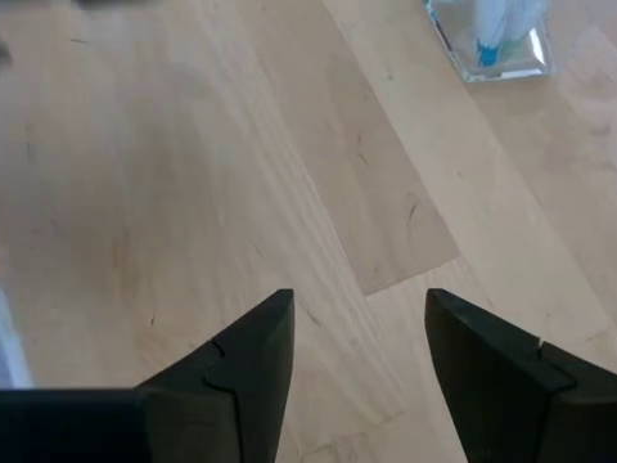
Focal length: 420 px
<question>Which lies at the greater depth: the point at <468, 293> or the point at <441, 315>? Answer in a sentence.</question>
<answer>Seen from the camera, of the point at <468, 293> and the point at <441, 315> the further one is the point at <468, 293>.</answer>
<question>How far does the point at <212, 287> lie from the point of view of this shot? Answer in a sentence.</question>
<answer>The distance from the camera to the point at <212, 287> is 17.5 centimetres.</answer>
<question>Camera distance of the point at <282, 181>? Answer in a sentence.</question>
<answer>Looking through the camera, the point at <282, 181> is about 19.3 centimetres away.</answer>
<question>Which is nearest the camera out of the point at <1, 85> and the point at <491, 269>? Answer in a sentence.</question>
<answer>When the point at <1, 85> and the point at <491, 269> are compared by distance to the camera, the closer is the point at <491, 269>.</answer>
